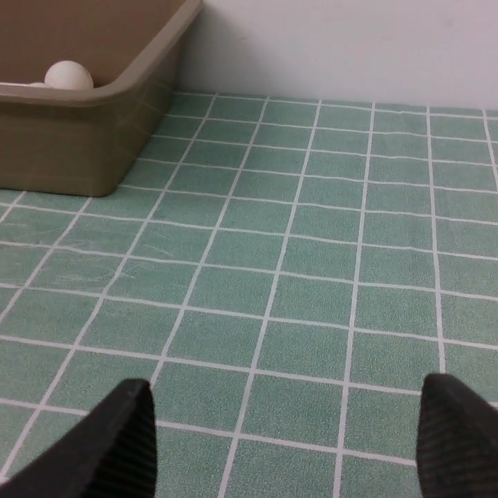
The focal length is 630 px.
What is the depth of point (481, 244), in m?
0.409
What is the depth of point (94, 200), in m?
0.445
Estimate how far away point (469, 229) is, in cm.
42.2
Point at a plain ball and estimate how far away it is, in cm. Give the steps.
Position in the image: (68, 77)
Edge pixels: (46, 74), (91, 76)
Size in the image = √((91 - 46)² + (76 - 74)²) = 45 px
Actual size ≈ 3.6 cm
Distance from the camera = focal length × actual size / size in the image = 630 × 3.6 / 45 = 50.4 cm
